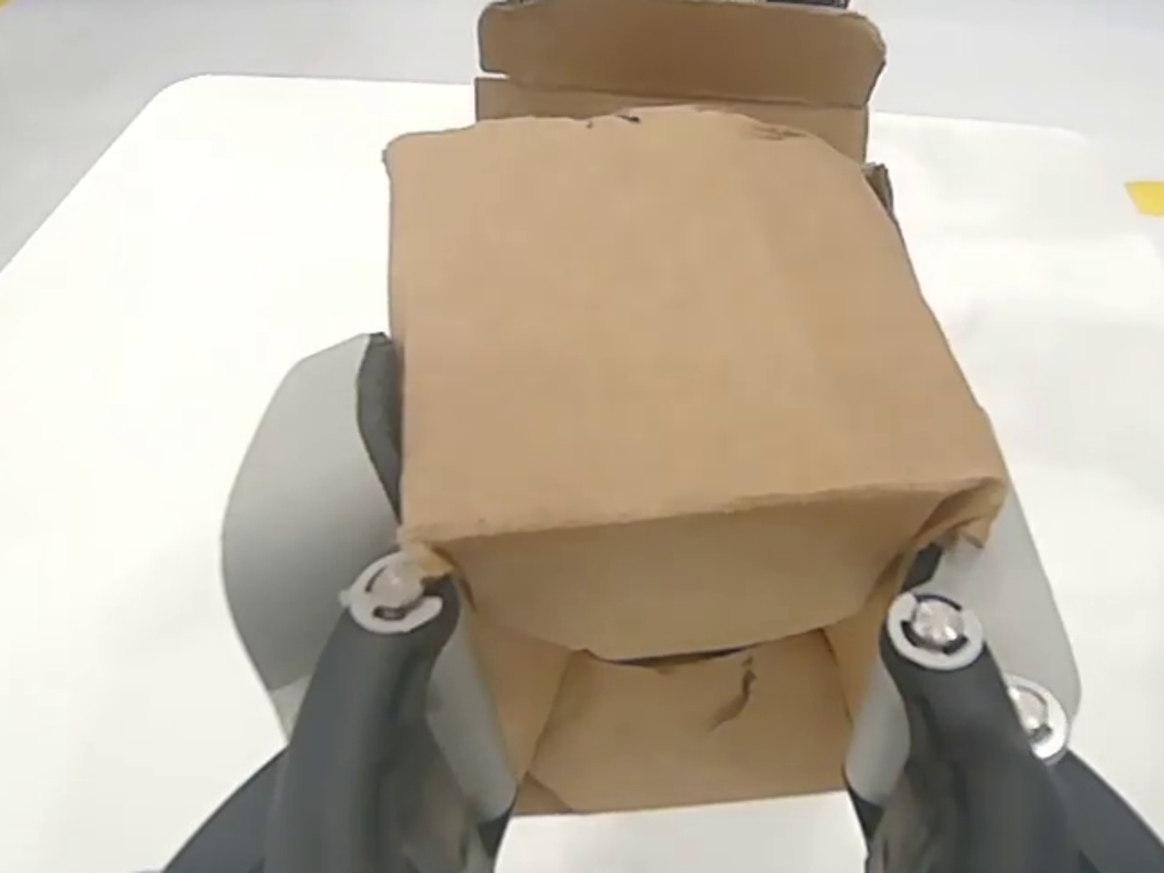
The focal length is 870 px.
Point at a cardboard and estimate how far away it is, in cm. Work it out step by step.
Location: (695, 421)
Opposite edges: (405, 472), (985, 422)
Span in pixels = sqrt((985 - 405)**2 + (472 - 422)**2) = 582 px
Real span ~ 6.7 cm
Distance = focal length * real span / span in pixels = 870 * 6.7 / 582 = 10.0 cm
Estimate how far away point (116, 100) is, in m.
1.736
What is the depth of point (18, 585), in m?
0.304
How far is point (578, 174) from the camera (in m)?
0.128
